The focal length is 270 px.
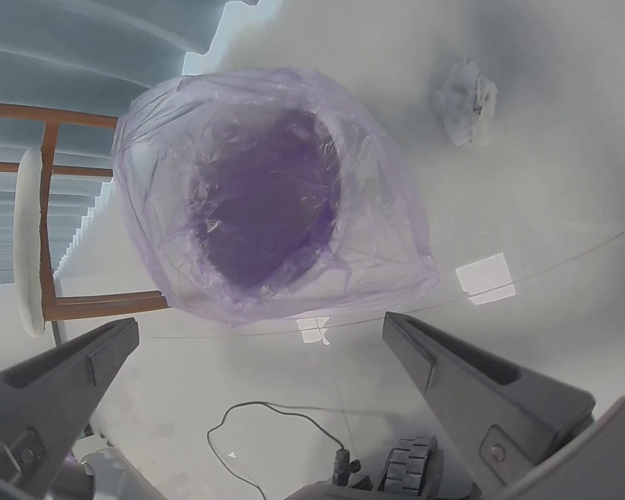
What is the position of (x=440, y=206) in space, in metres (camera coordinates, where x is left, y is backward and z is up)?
(-0.193, -0.386, 0.058)

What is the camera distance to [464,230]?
14.57 inches

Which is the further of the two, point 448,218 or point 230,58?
point 230,58

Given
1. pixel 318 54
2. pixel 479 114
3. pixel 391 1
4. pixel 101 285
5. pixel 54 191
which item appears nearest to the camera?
pixel 479 114

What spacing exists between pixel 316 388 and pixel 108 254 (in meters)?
1.17

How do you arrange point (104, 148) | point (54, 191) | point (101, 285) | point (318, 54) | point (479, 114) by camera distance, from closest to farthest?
point (479, 114) → point (318, 54) → point (104, 148) → point (54, 191) → point (101, 285)

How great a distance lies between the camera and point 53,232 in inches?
47.26

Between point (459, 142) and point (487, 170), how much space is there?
5.5cm

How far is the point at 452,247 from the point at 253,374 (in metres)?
0.53

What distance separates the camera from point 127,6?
325mm

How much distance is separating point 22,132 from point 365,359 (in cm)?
109.8

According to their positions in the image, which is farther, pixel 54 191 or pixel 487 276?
pixel 54 191

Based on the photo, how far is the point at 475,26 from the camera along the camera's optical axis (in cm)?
29.1

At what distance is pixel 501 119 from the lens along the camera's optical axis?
1.027 ft

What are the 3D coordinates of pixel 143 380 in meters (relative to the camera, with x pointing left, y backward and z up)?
(0.738, -1.040, -0.637)

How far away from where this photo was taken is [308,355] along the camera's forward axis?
1.787ft

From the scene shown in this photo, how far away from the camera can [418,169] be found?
39.7cm

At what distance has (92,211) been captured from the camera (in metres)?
1.20

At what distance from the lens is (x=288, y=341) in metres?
0.57

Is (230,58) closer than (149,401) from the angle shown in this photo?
Yes

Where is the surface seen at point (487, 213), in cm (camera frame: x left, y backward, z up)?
(-24.9, -34.9, 4.2)

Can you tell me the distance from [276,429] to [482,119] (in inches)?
29.83

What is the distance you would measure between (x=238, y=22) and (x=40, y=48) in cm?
50.8
